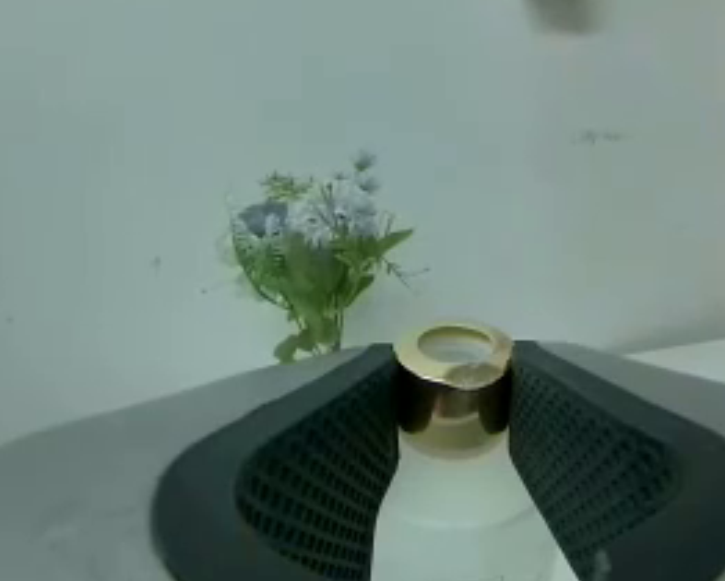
[request] How far does the small bottle @ (452, 521) lie from the point of view of this shot in centimetres? Just the number.
[reply] 36.5
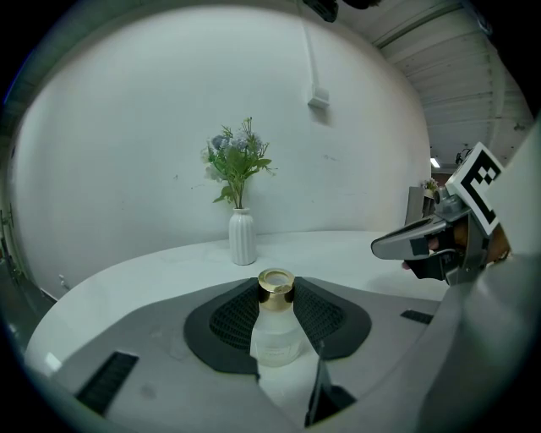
[request] How far does the spot at pixel (260, 246) lie from the point of view of this shot in centimetres? Just the number.
[reply] 36.2
